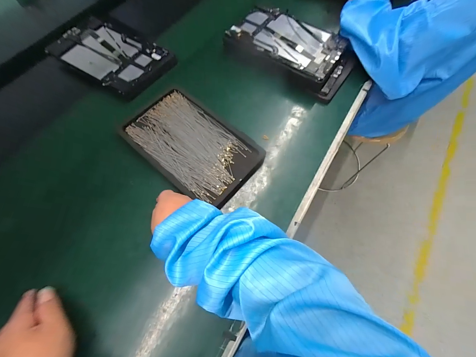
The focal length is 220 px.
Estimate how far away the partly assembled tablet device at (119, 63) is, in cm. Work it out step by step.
Endpoints: (46, 48), (176, 62)
Actual span ≈ 29.5 cm
Apparent span = √((176 − 46)² + (62 − 48)²) = 131 px
Depth = focal length × actual span / apparent span = 220 × 29.5 / 131 = 49.5 cm
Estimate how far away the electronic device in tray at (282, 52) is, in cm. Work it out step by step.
Endpoints: (232, 25), (341, 85)
Actual span ≈ 28.1 cm
Apparent span = √((341 − 232)² + (85 − 25)²) = 124 px
Depth = focal length × actual span / apparent span = 220 × 28.1 / 124 = 49.9 cm
